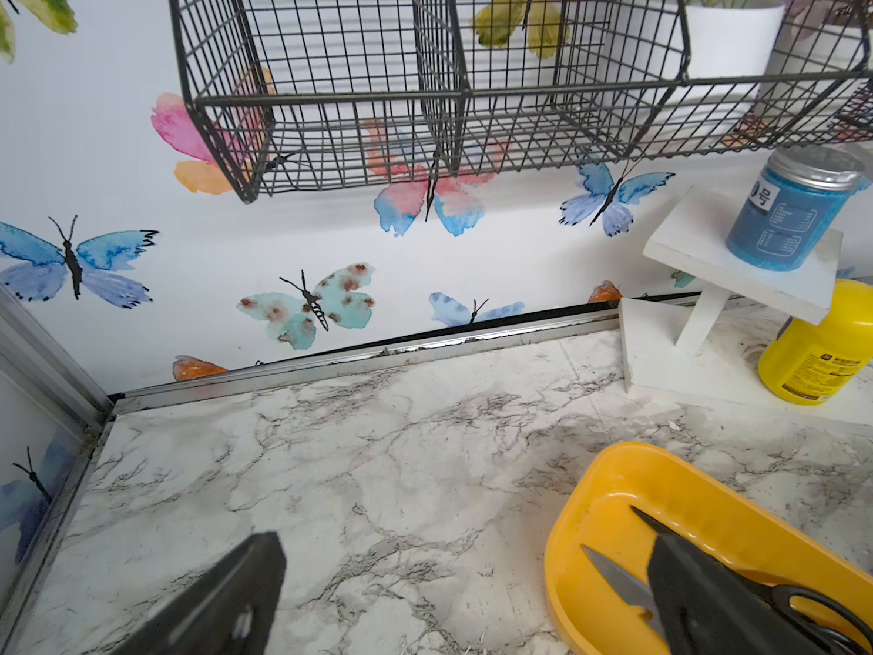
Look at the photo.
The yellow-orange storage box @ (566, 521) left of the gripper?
No.
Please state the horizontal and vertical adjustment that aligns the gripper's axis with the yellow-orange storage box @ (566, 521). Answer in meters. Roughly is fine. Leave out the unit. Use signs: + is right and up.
0.08, -0.17
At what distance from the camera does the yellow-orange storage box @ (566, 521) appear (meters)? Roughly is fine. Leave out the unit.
0.30
